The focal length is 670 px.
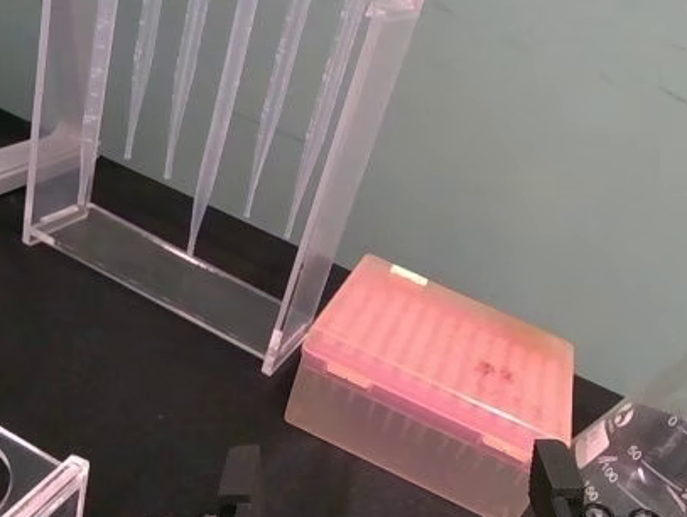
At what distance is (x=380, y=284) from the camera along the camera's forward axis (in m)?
0.325

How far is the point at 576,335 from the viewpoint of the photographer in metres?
0.707

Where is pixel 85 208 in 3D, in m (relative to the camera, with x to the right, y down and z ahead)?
(-0.143, -0.028, 0.369)

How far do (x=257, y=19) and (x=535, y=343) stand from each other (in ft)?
1.628

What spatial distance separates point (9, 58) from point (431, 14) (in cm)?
51.7

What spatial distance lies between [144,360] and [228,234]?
133 mm

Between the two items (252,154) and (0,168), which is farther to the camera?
(252,154)

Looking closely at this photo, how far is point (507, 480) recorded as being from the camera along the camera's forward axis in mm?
274

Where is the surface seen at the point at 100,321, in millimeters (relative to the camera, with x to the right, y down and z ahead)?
(-117, 31, 321)

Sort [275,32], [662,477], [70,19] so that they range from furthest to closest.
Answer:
[275,32]
[70,19]
[662,477]

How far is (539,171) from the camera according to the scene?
654mm

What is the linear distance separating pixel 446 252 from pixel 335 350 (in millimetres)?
471

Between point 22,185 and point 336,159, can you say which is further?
point 22,185

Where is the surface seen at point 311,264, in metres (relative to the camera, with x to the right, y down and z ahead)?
(-0.015, 0.003, 0.307)

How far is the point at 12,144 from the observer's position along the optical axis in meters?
0.446

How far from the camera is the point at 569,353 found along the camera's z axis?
0.321 metres

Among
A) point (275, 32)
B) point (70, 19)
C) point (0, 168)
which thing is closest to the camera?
point (70, 19)

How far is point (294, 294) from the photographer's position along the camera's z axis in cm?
30.7

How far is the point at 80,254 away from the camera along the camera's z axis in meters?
0.352

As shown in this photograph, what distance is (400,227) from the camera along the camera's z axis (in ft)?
2.395

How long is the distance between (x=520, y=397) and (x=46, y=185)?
0.255 m

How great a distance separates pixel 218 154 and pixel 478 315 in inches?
5.81

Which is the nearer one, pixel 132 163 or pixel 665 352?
pixel 665 352
